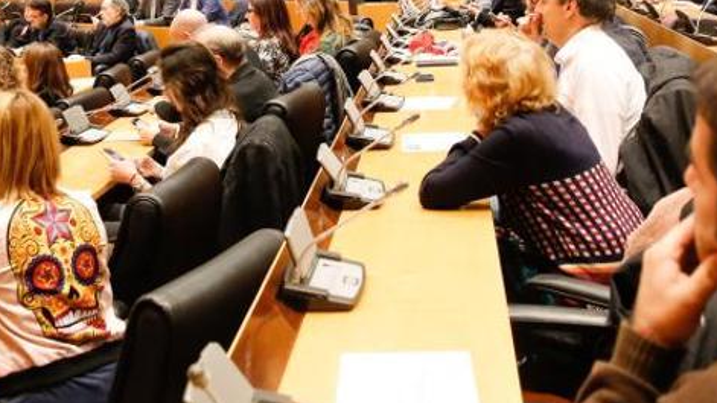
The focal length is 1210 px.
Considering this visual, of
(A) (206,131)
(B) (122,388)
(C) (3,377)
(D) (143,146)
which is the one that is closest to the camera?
(B) (122,388)

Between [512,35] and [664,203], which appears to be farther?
[512,35]

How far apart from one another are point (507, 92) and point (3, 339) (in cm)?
142

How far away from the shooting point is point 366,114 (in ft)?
17.0

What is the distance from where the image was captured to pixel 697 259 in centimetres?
131

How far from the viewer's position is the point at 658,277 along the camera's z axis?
1312 millimetres

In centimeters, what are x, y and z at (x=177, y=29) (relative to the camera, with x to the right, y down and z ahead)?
(-104, -98, 684)

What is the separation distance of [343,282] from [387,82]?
12.0ft

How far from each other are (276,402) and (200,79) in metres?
2.55

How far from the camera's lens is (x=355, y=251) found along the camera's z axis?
3031 millimetres

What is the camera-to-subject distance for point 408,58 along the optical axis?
7.05 meters

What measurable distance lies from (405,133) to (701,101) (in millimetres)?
3523

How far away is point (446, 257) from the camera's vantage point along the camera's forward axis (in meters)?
2.95

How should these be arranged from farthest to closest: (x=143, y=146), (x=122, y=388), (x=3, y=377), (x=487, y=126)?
(x=143, y=146) → (x=487, y=126) → (x=3, y=377) → (x=122, y=388)

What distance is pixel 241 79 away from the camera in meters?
5.09

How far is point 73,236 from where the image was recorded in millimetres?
2815

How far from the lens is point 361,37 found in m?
7.25

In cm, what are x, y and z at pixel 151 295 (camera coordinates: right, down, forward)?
(-37, 17, 212)

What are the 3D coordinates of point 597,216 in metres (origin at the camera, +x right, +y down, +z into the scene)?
(0.61, 0.04, 3.17)

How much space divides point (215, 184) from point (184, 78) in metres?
1.20

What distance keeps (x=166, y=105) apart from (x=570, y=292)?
331cm

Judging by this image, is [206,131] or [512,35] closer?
[512,35]

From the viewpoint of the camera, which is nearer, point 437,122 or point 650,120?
point 650,120
